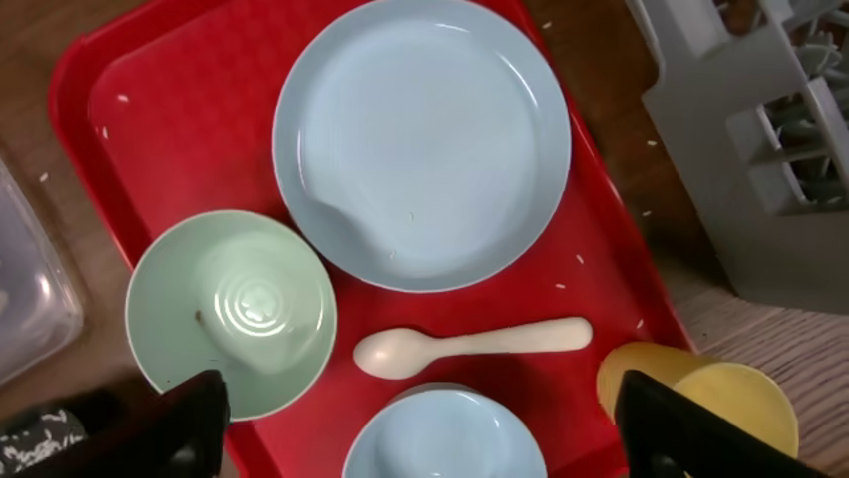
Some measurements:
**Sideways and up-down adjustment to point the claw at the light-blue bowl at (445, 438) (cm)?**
right 1.4, down 17.4

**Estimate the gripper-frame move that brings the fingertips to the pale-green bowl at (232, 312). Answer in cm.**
left 12.4, down 9.2, forward 15.8

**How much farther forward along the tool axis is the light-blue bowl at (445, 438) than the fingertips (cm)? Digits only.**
12.9

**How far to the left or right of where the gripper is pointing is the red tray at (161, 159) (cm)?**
left 17.4

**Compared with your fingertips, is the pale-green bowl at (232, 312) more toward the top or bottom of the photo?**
top

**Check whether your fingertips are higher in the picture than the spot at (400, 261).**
no

